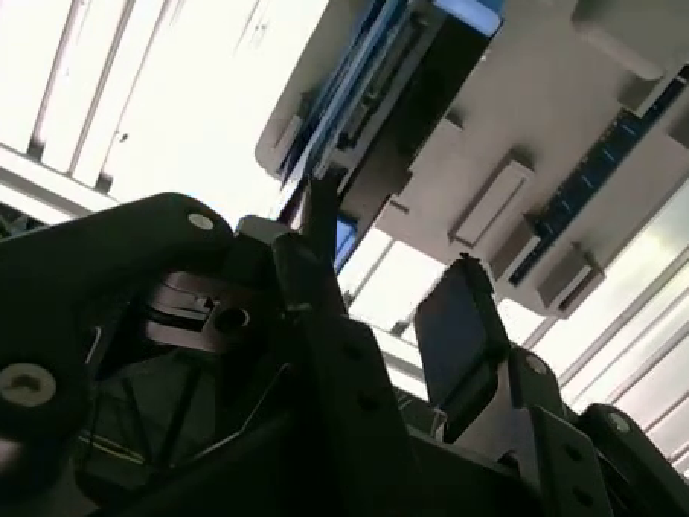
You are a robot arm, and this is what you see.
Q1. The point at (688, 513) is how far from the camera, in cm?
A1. I'd estimate 9.4 cm.

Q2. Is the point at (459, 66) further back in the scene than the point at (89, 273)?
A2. yes

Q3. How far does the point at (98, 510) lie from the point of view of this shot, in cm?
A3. I'd say 6.2 cm.

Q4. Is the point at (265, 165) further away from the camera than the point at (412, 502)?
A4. yes

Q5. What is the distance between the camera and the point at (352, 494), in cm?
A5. Close to 6.5 cm.

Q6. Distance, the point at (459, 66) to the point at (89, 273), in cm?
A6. It comes to 11.4 cm.

